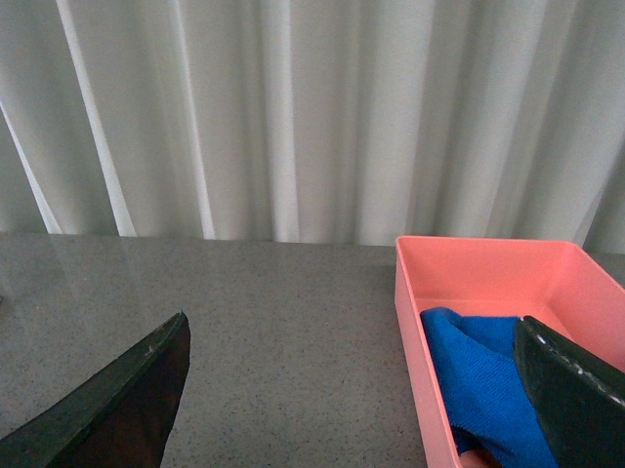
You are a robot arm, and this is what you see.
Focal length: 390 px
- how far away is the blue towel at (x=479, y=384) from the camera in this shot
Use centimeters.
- 33.1 centimeters.
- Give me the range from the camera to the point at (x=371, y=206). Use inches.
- 27.2 inches.
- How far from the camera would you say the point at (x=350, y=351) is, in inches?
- 19.1 inches.
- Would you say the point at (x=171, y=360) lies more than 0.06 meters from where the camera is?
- Yes.
